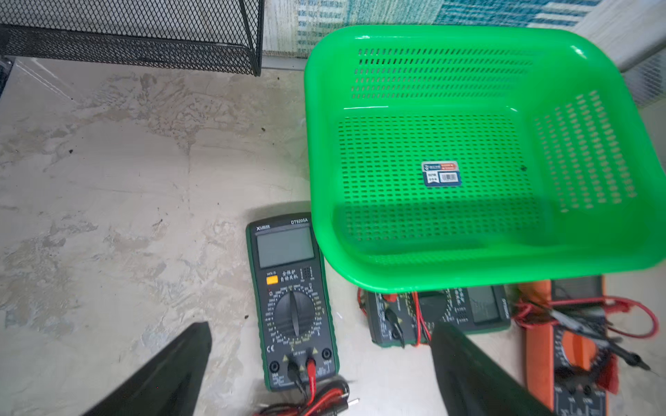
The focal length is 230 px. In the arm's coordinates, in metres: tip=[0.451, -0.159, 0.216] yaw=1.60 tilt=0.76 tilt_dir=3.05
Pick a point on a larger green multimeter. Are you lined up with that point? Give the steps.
Larger green multimeter: pixel (297, 335)
Spot straight below the gripper: (305, 297)
Error right in the picture ~ -0.008 m
Error up in the picture ~ -0.036 m
Picture right, in the arm's axes = (cos(yaw), sin(yaw)) = (cos(1.60), sin(1.60)) = (-0.029, 1.000)
Picture up, in the arm's axes = (-sin(yaw), cos(yaw)) = (-1.000, -0.029)
Move = error right * picture right + error up * picture up = -0.008 * (-0.029, 1.000) + (-0.036) * (-1.000, -0.029) = (0.036, -0.007) m
Goal = tip + move = (0.451, -0.159) + (0.036, -0.007) = (0.487, -0.166) m
Length of the move = sqrt(0.036**2 + (-0.007)**2) = 0.037 m
Lined up (within 0.02 m)? 0.037 >= 0.02, so no
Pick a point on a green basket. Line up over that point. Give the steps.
Green basket: pixel (512, 103)
Spot straight below the gripper: (305, 297)
Error right in the picture ~ 0.310 m
Error up in the picture ~ 0.256 m
Picture right, in the arm's axes = (cos(yaw), sin(yaw)) = (cos(1.60), sin(1.60)) = (-0.029, 1.000)
Picture up, in the arm's axes = (-sin(yaw), cos(yaw)) = (-1.000, -0.029)
Move = error right * picture right + error up * picture up = 0.310 * (-0.029, 1.000) + 0.256 * (-1.000, -0.029) = (-0.265, 0.303) m
Goal = tip + move = (0.451, -0.159) + (-0.265, 0.303) = (0.186, 0.144) m
Length of the move = sqrt((-0.265)**2 + 0.303**2) = 0.403 m
Lined up already (within 0.02 m)? 0.403 >= 0.02, so no
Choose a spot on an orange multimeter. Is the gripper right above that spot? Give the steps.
Orange multimeter: pixel (558, 351)
Spot straight below the gripper: (305, 297)
Error right in the picture ~ 0.276 m
Error up in the picture ~ -0.054 m
Picture right, in the arm's axes = (cos(yaw), sin(yaw)) = (cos(1.60), sin(1.60)) = (-0.029, 1.000)
Picture up, in the arm's axes = (-sin(yaw), cos(yaw)) = (-1.000, -0.029)
Move = error right * picture right + error up * picture up = 0.276 * (-0.029, 1.000) + (-0.054) * (-1.000, -0.029) = (0.046, 0.278) m
Goal = tip + move = (0.451, -0.159) + (0.046, 0.278) = (0.497, 0.119) m
Length of the move = sqrt(0.046**2 + 0.278**2) = 0.282 m
Lined up (within 0.02 m)? 0.282 >= 0.02, so no
